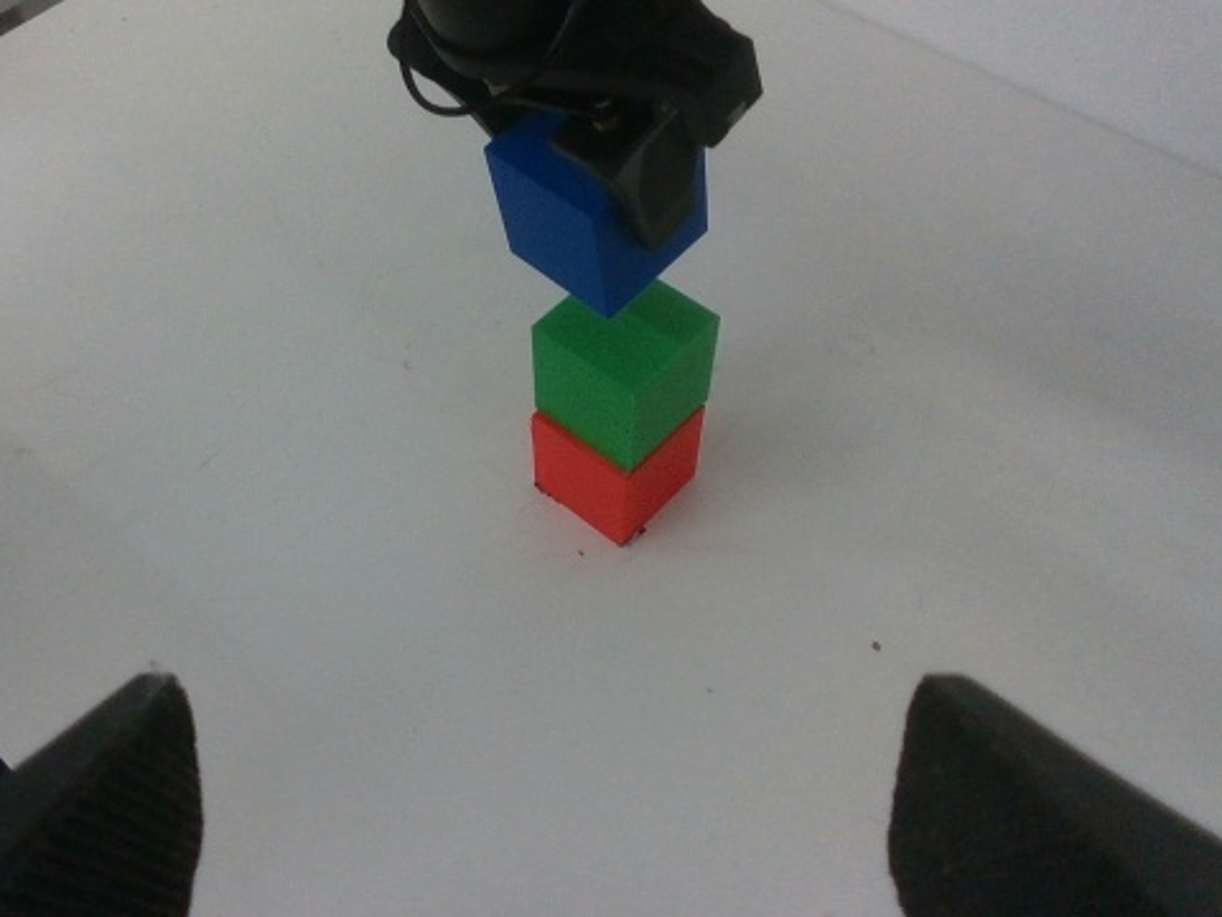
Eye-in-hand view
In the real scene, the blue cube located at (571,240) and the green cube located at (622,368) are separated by 6.6 centimetres, point to point.
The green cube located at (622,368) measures 6.7 centimetres across.
